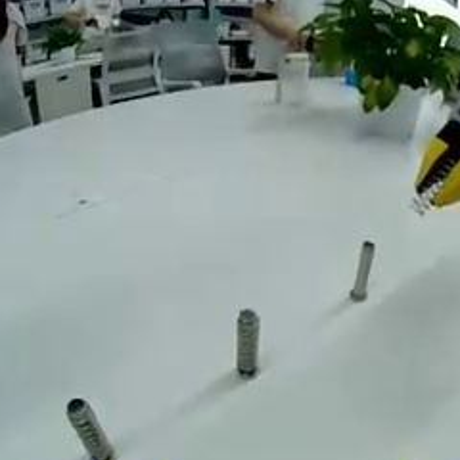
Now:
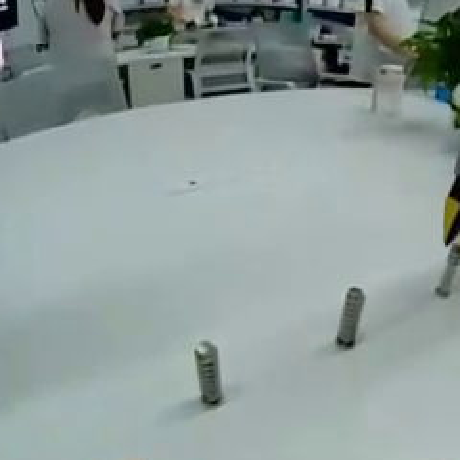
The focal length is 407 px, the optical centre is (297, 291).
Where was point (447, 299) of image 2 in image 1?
[364, 303]
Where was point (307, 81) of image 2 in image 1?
[214, 78]
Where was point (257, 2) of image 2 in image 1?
[165, 4]
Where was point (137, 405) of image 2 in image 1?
out of view
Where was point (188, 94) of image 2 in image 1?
[96, 104]
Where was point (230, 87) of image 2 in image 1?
[139, 92]
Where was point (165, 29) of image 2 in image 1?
[72, 39]
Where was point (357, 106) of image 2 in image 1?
[262, 99]
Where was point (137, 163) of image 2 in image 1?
[30, 185]
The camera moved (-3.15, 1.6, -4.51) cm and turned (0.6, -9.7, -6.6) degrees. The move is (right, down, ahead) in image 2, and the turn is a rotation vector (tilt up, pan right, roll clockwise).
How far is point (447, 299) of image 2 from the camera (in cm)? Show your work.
Match in image 1: (364, 303)
Lens distortion: too large to triangulate
Estimated depth ≈ 41.0 cm
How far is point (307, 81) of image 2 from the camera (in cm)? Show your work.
Match in image 1: (214, 78)
Lens distortion: too large to triangulate
Estimated depth ≈ 220.2 cm
